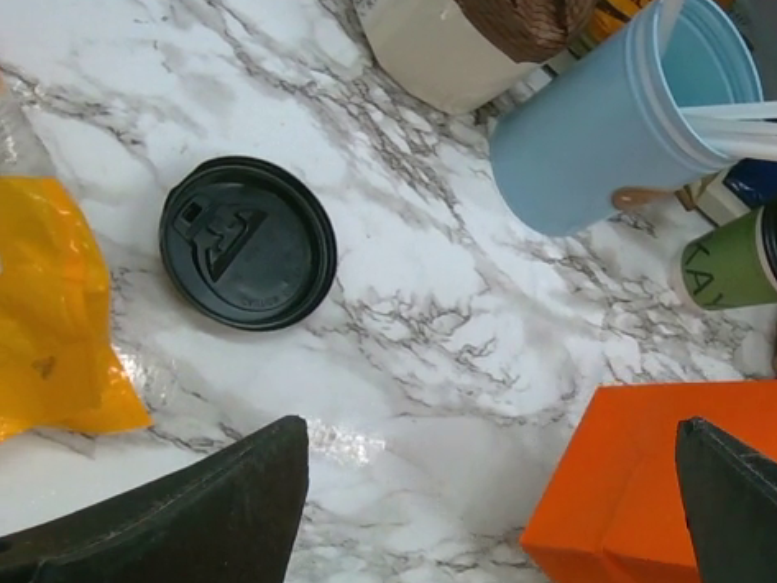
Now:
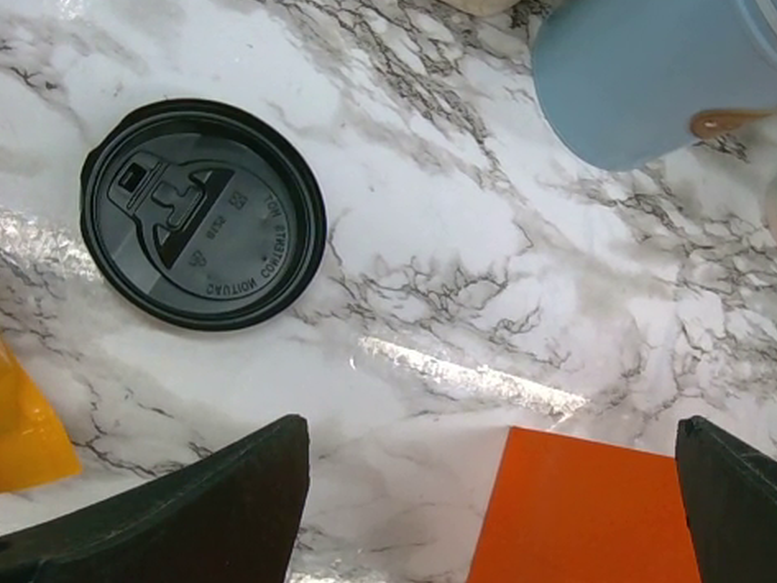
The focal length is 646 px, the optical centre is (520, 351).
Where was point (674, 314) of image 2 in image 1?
[601, 352]
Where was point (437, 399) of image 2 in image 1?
[415, 404]
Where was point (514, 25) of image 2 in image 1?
[477, 123]
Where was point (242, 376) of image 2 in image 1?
[263, 373]
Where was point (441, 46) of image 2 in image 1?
[422, 134]
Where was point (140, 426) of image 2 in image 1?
[182, 406]
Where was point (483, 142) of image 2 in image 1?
[453, 207]
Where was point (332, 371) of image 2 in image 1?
[333, 375]
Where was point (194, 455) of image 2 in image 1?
[222, 433]
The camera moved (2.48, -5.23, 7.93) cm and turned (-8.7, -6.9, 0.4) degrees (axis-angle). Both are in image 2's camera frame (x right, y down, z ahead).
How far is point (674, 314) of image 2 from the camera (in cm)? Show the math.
Match in image 1: (601, 352)
Lens distortion: small
Corrected for the turn = (601, 352) rotated by (8.7, 6.9, -0.4) degrees = (683, 251)
Disparity in y = 251 - 314 = -63 px
Pixels from centre = 251 - 351 = -100 px
Depth = (focal length * move down - pixels from centre * move ahead) / disparity = (646 * (-5.23) - (-100) * 7.93) / (-63) = (-3378.58 - (-793)) / (-63) = -2585.58 / (-63) = 41.0 cm
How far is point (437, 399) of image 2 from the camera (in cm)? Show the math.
Match in image 1: (415, 404)
Lens distortion: small
Corrected for the turn = (415, 404) rotated by (8.7, 6.9, -0.4) degrees = (494, 306)
Disparity in y = 306 - 399 = -93 px
Pixels from centre = 306 - 351 = -45 px
Depth = (focal length * move down - pixels from centre * move ahead) / disparity = (646 * (-5.23) - (-45) * 7.93) / (-93) = (-3378.58 - (-356.85)) / (-93) = -3021.73 / (-93) = 32.5 cm
